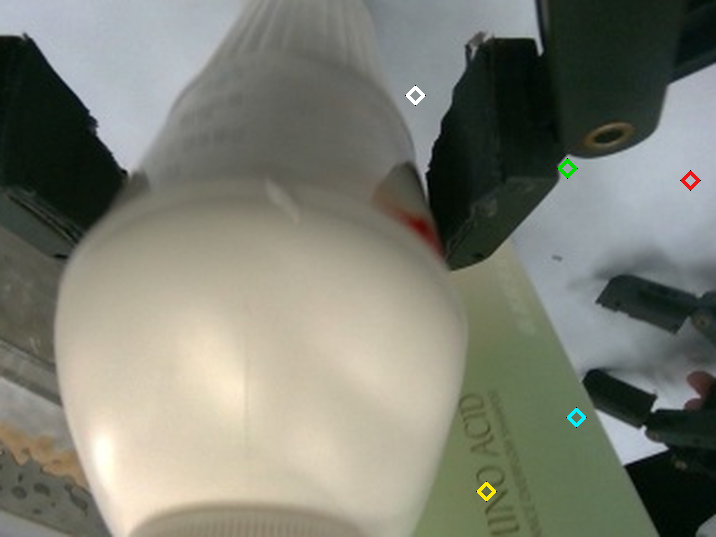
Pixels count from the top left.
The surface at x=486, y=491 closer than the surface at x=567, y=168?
yes
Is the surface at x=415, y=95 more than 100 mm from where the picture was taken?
yes
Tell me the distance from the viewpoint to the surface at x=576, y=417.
approximately 167 mm
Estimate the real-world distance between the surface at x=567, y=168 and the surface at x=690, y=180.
approximately 62 mm
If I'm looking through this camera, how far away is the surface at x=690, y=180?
approximately 249 mm
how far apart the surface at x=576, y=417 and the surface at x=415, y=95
approximately 141 mm
